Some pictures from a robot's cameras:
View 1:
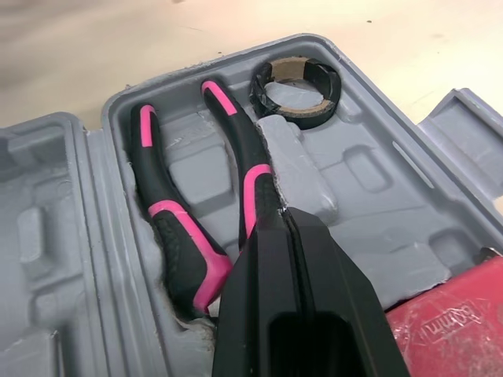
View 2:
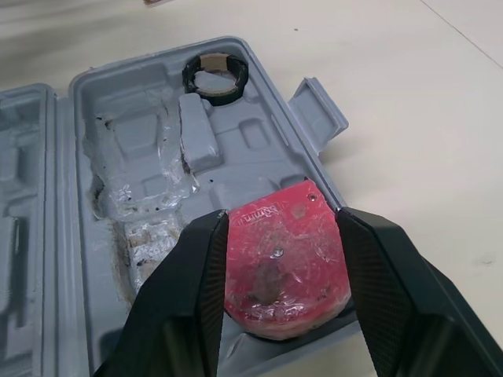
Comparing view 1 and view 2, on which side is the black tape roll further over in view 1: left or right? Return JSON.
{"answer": "right"}
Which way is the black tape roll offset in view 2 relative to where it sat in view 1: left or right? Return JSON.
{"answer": "left"}
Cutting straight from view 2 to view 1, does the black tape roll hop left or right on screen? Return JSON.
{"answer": "right"}
